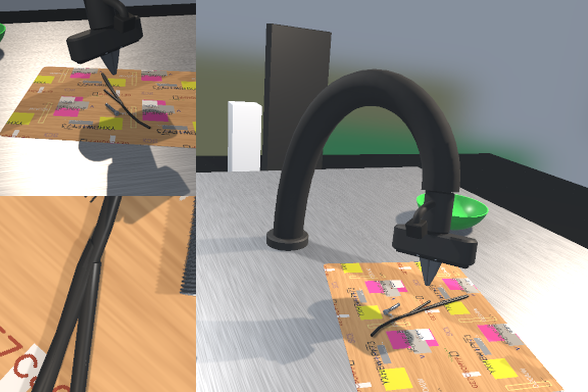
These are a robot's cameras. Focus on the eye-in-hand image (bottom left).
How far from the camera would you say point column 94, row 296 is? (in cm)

~14.3 centimeters.

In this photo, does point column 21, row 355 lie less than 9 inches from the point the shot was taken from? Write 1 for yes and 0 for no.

1

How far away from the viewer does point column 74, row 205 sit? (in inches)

~5.7 inches.

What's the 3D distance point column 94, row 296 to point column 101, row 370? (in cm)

~2.4 centimeters.

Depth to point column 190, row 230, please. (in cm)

~14.5 centimeters.

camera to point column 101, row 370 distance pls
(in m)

~0.150 meters.

